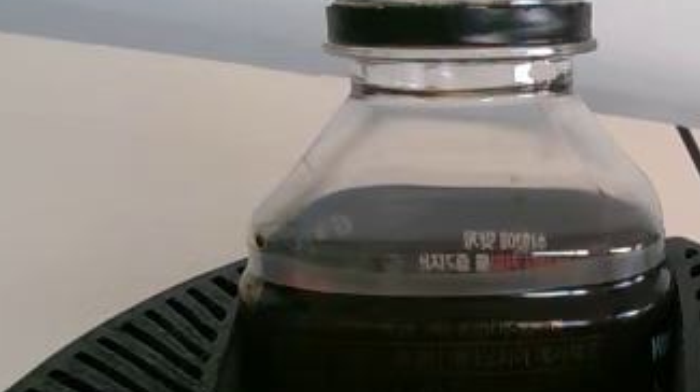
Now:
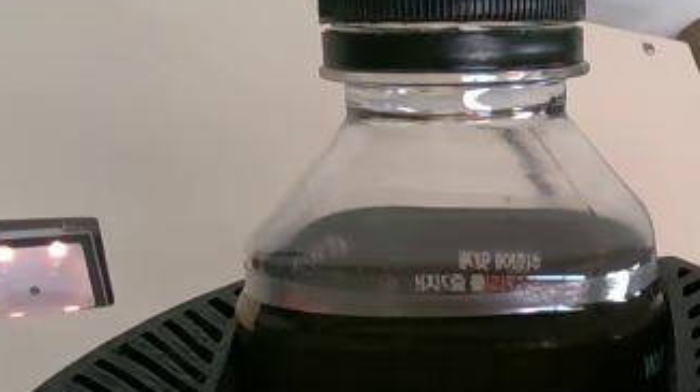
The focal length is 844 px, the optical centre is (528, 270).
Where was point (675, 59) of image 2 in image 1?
out of view
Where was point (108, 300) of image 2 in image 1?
out of view
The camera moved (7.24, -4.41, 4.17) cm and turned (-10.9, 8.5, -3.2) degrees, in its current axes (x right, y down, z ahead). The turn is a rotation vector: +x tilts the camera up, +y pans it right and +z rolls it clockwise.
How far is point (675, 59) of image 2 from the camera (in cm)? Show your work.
Same point in image 1: out of view, so can't triangulate
Depth ≈ 81.6 cm
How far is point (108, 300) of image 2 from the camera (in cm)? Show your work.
Same point in image 1: out of view, so can't triangulate
Depth ≈ 43.7 cm
